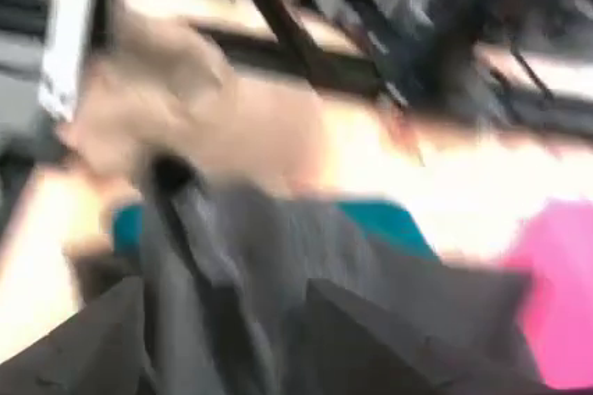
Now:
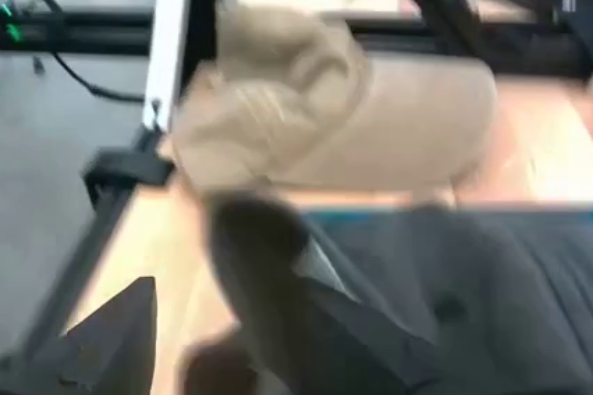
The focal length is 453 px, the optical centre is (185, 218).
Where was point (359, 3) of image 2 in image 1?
[231, 14]
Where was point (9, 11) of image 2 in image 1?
out of view
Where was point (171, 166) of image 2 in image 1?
[73, 151]
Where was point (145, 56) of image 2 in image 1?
[35, 38]
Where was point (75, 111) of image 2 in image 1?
out of view
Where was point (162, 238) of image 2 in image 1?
[67, 214]
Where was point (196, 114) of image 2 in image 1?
[98, 109]
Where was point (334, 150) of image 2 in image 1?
[206, 148]
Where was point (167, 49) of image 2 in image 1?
[68, 43]
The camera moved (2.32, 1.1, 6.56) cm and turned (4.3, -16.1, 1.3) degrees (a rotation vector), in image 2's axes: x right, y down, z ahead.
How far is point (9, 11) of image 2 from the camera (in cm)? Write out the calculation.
Same point in image 1: out of view, so can't triangulate
Depth: about 47.6 cm
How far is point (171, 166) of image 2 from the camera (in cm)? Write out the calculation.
Same point in image 1: (73, 151)
Lens distortion: small
With the camera's turn undone = (73, 151) rotated by (-4.3, 16.1, -1.3) degrees = (202, 188)
Disparity in x = 202 - 171 = 31 px
Pixels from centre = 202 - 185 = 17 px
Depth = (focal length * move right - pixels from centre * move ahead) / disparity = (453 * 2.32 - 17 * 6.56) / 31 = (1050.96 - 111.52) / 31 = 939.44 / 31 = 30.3 cm
